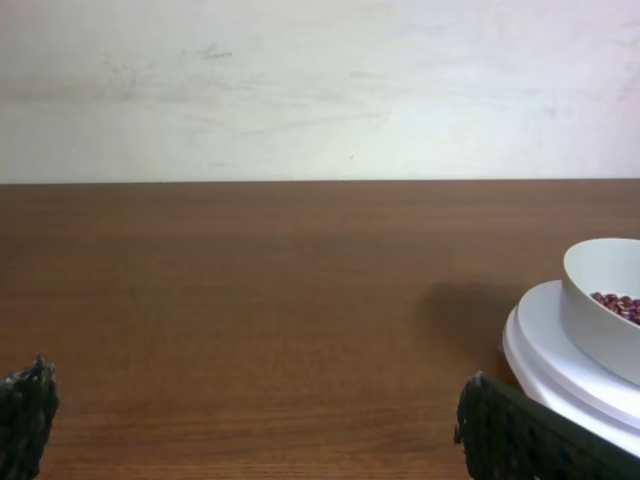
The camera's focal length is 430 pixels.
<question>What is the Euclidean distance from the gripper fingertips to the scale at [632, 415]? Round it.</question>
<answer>roughly 0.27 m</answer>
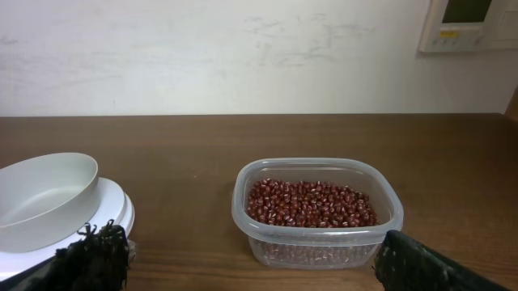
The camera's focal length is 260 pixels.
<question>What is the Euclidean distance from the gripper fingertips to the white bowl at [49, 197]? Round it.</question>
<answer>roughly 0.34 m</answer>
